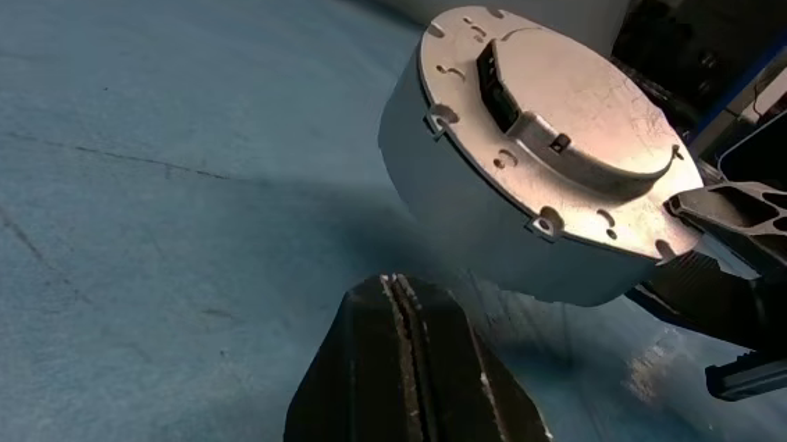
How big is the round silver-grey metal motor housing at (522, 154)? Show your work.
True size ≈ 8.3 cm
Edges: (397, 85), (691, 248)
Apparent size = √((691 − 397)² + (248 − 85)²) = 336 px
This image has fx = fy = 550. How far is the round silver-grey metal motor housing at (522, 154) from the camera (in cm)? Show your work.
Depth = focal length × true size ÷ apparent size = 550 × 8.3 ÷ 336 = 13.6 cm
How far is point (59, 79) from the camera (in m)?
0.167
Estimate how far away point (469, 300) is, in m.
0.188
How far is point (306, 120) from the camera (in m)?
0.242
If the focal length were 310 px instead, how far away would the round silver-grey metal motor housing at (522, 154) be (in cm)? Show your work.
Depth = focal length × true size ÷ apparent size = 310 × 8.3 ÷ 336 = 7.7 cm
